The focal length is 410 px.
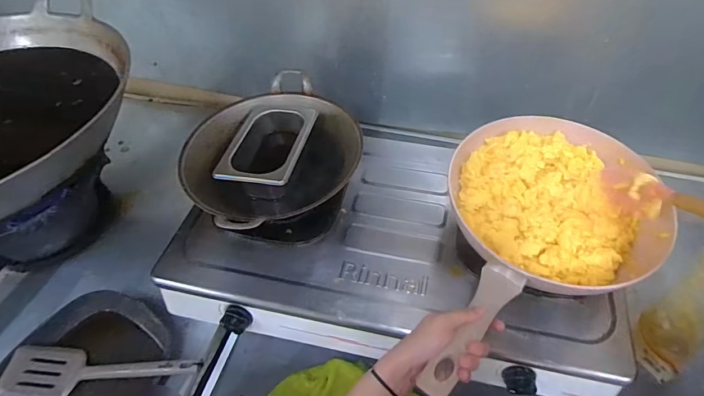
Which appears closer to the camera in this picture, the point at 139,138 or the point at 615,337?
the point at 615,337

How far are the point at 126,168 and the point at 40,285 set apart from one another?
0.321m

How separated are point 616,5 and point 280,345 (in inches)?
31.05

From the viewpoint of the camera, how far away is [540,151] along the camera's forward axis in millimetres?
621

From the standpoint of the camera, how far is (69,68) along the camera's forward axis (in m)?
0.819

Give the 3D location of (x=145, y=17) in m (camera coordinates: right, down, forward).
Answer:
(-0.447, -0.394, 0.912)

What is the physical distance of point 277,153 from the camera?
2.288ft

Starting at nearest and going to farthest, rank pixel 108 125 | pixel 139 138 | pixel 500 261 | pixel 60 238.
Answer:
pixel 500 261, pixel 108 125, pixel 60 238, pixel 139 138

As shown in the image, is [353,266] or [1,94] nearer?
[353,266]

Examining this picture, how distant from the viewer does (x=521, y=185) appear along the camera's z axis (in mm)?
596

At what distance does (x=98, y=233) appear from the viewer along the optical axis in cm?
80.3

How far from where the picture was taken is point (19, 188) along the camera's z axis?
20.75 inches

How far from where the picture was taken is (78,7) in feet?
2.652

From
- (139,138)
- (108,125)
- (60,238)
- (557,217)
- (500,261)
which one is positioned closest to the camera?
(500,261)

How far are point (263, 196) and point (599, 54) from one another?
0.653m

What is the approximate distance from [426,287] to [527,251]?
15.3cm

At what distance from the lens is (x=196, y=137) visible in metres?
0.674

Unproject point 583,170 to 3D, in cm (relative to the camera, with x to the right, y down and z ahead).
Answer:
(34.7, -4.1, 58.6)

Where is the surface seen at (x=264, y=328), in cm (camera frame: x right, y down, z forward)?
(-12.9, 19.6, 62.2)

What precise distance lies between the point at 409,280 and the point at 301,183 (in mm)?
228

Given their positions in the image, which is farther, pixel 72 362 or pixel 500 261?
pixel 72 362

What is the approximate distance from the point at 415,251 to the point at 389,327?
137 millimetres

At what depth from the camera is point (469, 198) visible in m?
0.599
